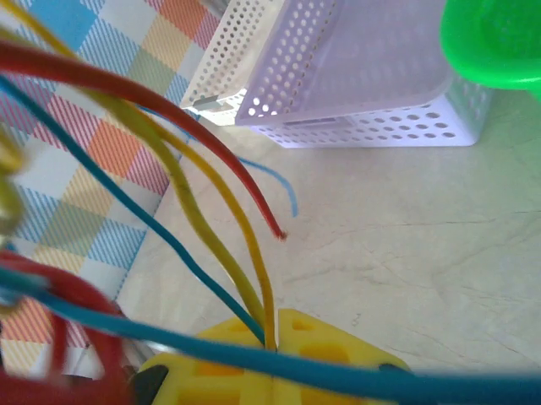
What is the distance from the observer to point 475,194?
0.810 feet

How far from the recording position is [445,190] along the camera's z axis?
0.870ft

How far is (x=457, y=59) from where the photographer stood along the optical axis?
7.46 inches

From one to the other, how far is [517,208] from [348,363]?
22.2 cm

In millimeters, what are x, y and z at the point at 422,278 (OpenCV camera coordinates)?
(118, 57, 251)

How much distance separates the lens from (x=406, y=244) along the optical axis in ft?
0.89

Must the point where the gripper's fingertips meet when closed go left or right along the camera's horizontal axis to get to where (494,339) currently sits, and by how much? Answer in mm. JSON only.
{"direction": "right", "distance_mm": 140}

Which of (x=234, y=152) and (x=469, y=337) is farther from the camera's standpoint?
(x=234, y=152)

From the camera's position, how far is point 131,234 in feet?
2.31

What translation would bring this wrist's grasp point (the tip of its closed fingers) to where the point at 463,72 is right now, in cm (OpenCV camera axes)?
(11.0, -11.0, 9.4)

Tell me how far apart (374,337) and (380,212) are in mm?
108

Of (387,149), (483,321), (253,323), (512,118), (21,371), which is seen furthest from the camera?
(21,371)

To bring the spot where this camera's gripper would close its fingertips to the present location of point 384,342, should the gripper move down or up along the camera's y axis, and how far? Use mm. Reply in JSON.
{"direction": "down", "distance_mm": 70}

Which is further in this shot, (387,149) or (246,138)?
(246,138)

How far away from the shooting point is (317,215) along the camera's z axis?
13.98 inches

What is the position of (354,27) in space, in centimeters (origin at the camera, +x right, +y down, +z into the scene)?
(11.7, -23.5, 43.9)

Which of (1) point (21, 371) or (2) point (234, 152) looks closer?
(2) point (234, 152)

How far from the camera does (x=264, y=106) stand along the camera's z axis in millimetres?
423

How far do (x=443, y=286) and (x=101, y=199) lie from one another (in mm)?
629

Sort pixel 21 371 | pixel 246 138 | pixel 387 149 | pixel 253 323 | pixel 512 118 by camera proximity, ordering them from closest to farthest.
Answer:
pixel 253 323 → pixel 512 118 → pixel 387 149 → pixel 246 138 → pixel 21 371

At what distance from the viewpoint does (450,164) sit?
0.27 m

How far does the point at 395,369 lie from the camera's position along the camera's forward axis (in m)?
0.06

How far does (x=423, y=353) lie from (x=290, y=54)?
37.7 cm

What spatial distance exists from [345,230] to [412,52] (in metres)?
0.20

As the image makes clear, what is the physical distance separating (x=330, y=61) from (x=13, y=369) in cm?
75.1

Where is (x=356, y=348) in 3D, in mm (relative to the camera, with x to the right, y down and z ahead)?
(19, 30, 69)

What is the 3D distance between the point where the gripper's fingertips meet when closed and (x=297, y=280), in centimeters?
25.2
